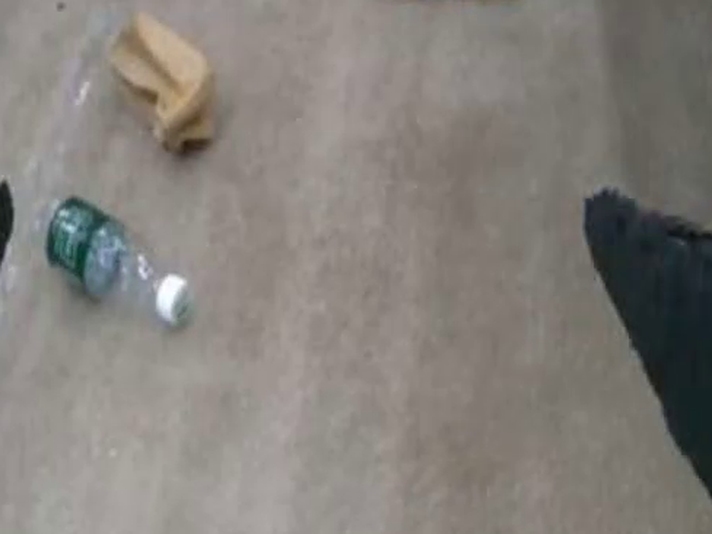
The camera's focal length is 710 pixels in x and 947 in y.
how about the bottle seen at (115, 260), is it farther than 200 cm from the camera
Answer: no
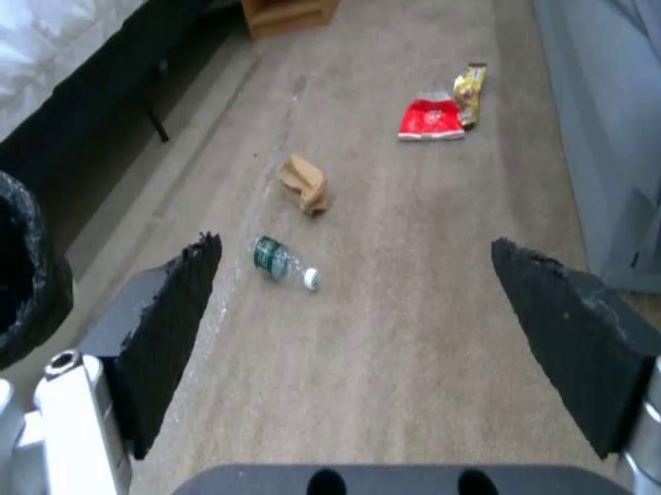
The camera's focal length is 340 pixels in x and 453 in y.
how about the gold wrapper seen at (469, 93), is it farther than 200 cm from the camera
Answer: no
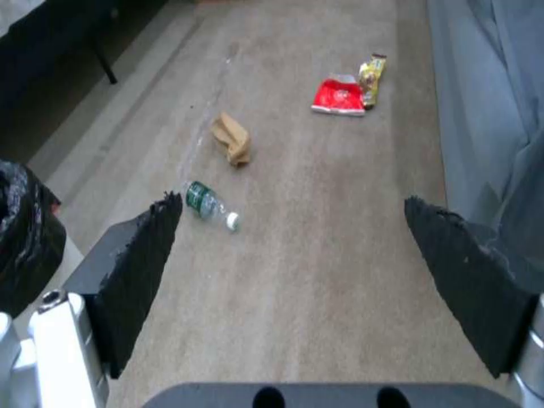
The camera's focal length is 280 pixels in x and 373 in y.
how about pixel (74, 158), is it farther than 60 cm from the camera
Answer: yes
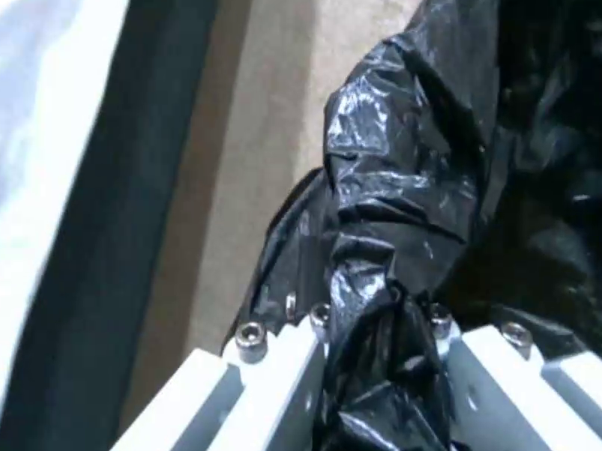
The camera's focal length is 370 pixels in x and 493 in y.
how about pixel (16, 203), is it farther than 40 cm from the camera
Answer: no
